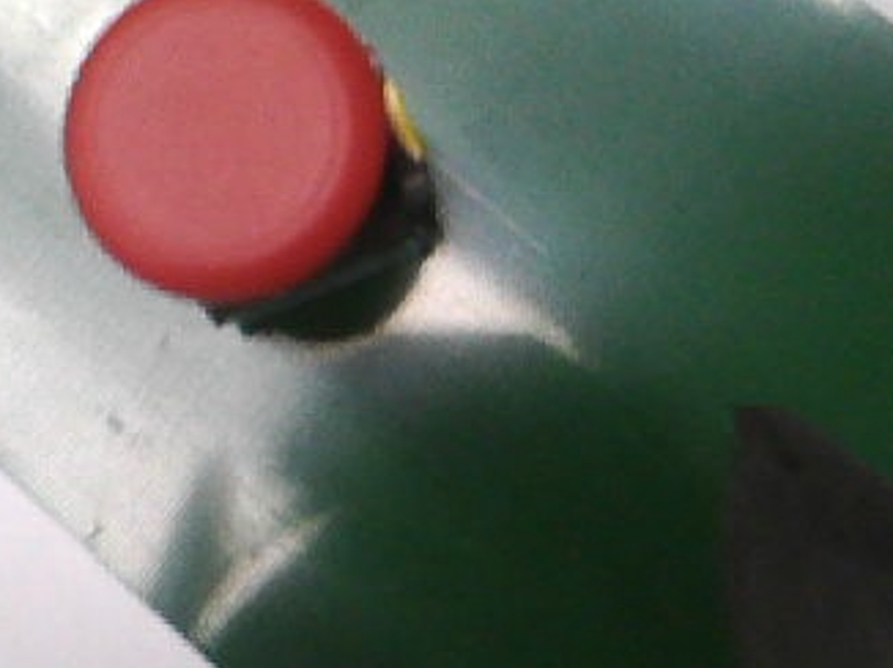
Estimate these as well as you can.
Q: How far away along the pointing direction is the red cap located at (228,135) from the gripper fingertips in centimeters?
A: 3.3 cm.
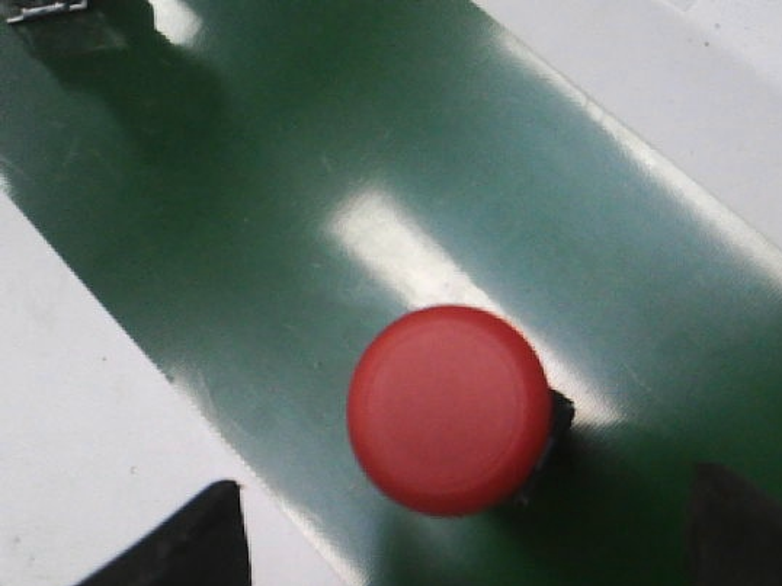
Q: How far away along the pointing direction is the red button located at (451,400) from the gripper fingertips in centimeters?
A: 2.2 cm.
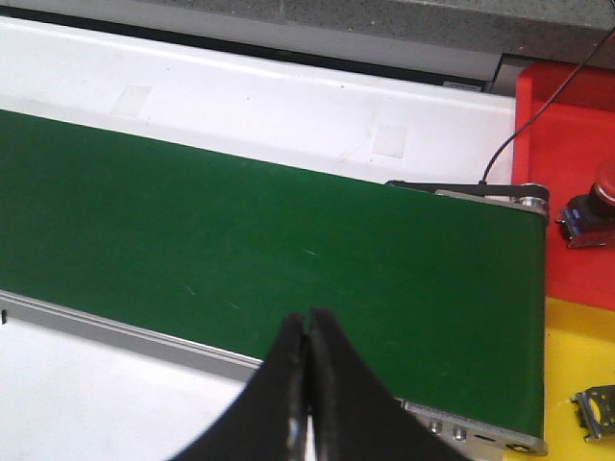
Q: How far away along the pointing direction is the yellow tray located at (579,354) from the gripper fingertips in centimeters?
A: 19.4 cm.
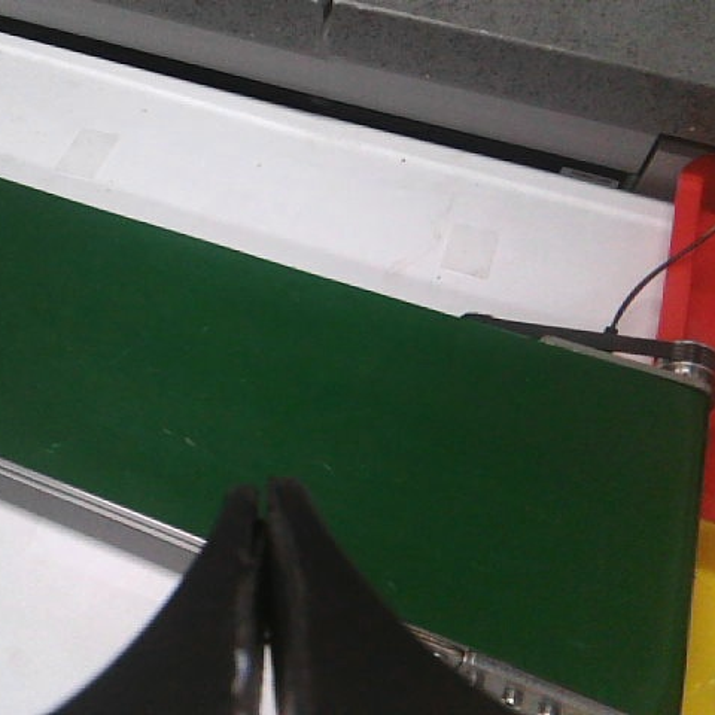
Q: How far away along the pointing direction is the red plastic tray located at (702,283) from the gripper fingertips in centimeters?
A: 33.7 cm.
